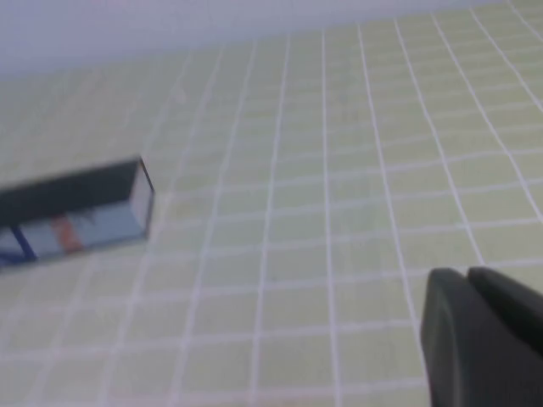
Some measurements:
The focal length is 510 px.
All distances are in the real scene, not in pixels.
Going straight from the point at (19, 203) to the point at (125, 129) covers 22.4 cm.
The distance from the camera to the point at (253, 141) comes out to 54.4 cm.
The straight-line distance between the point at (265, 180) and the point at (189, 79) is 32.4 cm.
